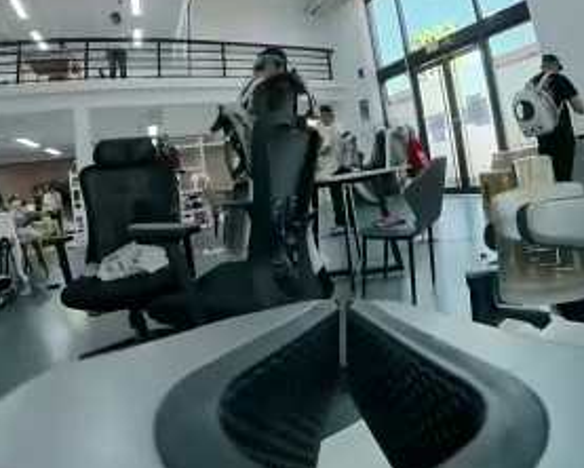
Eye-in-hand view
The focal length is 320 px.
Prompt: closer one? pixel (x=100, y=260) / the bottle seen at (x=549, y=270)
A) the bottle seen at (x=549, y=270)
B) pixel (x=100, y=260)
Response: A

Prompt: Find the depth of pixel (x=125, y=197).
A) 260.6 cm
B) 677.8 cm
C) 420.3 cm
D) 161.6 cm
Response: D

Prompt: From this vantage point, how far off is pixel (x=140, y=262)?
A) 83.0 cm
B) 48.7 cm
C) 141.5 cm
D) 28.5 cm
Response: C

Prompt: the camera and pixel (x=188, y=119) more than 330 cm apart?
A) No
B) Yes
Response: B

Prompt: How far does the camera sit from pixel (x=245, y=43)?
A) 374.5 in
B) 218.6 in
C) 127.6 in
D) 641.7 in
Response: B

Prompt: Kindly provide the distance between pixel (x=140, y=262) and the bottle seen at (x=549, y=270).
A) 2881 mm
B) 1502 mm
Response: B

